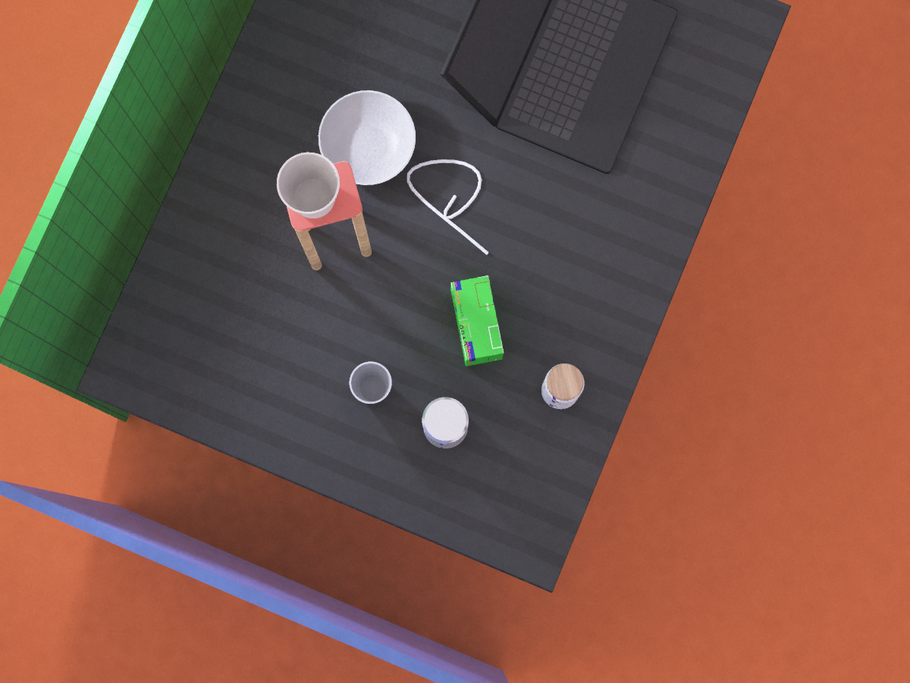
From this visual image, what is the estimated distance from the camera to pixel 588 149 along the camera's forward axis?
8.901ft

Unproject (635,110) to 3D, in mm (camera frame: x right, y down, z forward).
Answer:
(307, -392, 2723)

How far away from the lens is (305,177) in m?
2.39

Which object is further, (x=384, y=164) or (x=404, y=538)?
(x=404, y=538)

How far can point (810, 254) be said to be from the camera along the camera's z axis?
11.288ft

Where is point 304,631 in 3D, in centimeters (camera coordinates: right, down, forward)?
(-31.2, 59.9, 332.4)

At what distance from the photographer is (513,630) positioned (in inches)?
130.91

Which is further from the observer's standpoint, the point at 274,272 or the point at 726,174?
the point at 726,174

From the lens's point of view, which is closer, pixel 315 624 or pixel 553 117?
pixel 315 624

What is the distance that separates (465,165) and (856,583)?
1.30m

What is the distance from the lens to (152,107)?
104.91 inches

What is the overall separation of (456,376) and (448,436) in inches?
6.13

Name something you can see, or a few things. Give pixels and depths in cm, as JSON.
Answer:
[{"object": "cup", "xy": [370, 382], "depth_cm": 266.3}]

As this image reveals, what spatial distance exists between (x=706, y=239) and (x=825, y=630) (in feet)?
2.81

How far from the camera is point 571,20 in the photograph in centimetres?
274.5

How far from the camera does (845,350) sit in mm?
3411

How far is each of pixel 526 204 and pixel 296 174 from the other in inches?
19.68

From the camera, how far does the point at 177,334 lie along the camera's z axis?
2678mm
